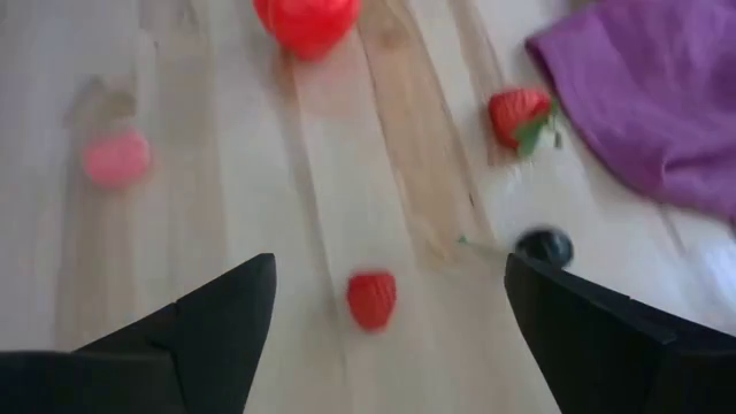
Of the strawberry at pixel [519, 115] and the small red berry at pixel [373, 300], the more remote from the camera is the strawberry.
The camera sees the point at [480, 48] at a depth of 24cm.
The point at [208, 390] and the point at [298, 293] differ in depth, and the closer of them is the point at [208, 390].
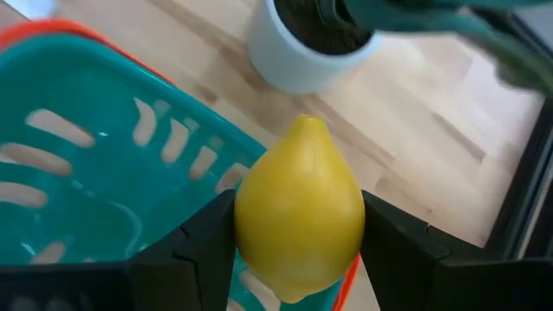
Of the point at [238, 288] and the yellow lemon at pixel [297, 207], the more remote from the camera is the point at [238, 288].
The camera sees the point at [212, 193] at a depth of 24cm.
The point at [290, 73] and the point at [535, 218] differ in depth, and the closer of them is the point at [290, 73].
